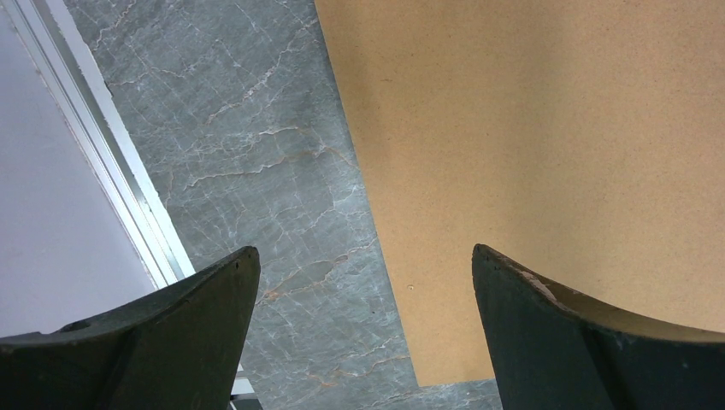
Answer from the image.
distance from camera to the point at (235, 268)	120 mm
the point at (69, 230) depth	274 mm
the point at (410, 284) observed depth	268 mm
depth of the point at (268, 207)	252 mm
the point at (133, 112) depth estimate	233 mm
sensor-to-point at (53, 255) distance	258 mm
